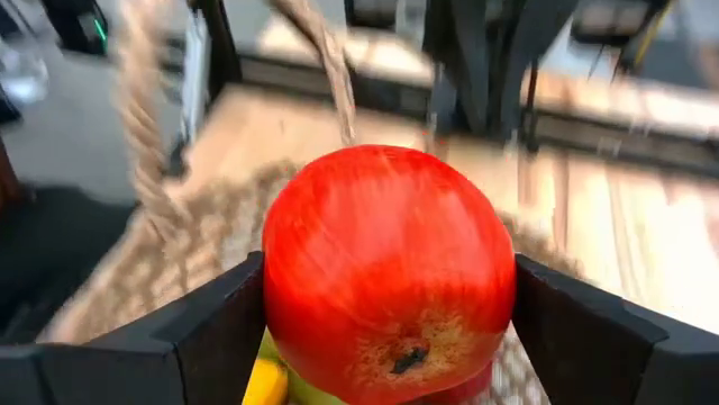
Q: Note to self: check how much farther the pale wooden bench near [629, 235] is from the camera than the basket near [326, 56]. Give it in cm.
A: 24
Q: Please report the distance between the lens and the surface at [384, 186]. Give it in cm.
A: 9
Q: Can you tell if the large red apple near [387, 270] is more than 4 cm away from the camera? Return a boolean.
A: True
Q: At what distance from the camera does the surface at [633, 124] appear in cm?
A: 51
